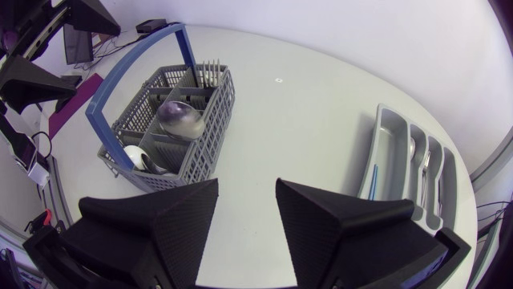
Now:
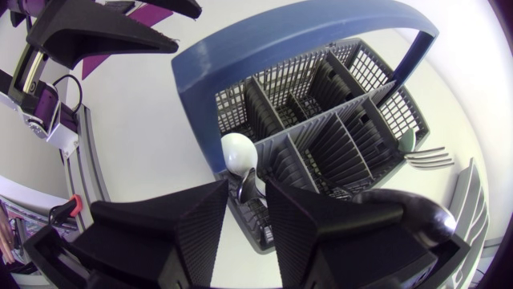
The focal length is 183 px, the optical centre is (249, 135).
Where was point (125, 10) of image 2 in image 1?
[75, 84]
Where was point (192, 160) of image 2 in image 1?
[112, 173]
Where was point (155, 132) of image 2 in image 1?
[94, 162]
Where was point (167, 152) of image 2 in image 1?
[100, 172]
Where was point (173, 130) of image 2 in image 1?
hidden
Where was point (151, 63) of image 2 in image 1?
hidden
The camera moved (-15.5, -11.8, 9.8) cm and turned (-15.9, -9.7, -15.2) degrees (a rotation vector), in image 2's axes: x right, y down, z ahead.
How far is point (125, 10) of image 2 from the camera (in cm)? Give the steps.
In image 1: (75, 84)
Lens distortion: too large to triangulate
Depth ≈ 48.6 cm
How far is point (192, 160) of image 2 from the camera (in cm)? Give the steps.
In image 1: (112, 173)
Lens distortion: too large to triangulate
Depth ≈ 25.3 cm
